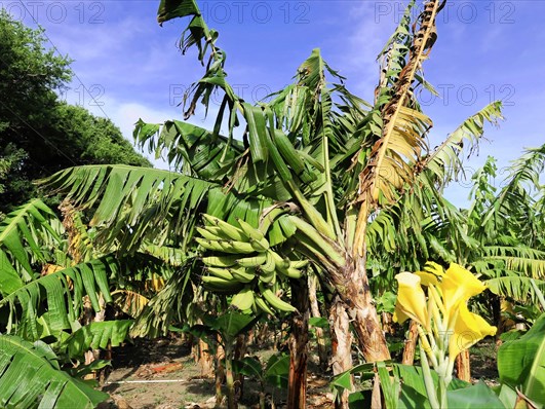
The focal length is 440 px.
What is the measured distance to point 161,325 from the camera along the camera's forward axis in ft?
15.5

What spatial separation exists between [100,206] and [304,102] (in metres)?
1.93

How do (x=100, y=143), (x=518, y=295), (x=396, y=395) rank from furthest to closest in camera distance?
(x=100, y=143) > (x=518, y=295) > (x=396, y=395)

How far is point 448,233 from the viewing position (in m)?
6.05

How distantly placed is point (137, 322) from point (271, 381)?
2420mm

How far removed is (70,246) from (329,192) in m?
5.28

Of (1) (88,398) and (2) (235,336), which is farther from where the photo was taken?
(2) (235,336)

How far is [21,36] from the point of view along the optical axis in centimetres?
1609

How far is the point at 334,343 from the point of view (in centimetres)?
392

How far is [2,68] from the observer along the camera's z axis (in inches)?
592

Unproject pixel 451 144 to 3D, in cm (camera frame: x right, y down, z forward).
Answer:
(187, -63, 464)

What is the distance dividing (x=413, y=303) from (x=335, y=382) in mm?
1233

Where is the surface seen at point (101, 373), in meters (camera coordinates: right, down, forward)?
(-3.94, 3.88, 10.13)

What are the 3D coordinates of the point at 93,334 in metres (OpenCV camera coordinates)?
(-1.61, 1.17, 3.98)

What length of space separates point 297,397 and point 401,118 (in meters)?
2.91

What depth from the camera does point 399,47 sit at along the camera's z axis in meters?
4.42

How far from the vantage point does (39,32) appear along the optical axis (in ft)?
55.4

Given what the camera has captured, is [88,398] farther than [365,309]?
No

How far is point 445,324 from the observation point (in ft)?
4.96

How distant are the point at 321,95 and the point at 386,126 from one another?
820mm

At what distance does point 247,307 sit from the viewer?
300 centimetres

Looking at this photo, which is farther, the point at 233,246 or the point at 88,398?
the point at 233,246

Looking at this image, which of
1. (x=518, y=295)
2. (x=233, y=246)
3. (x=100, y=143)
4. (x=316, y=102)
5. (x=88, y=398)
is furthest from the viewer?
(x=100, y=143)
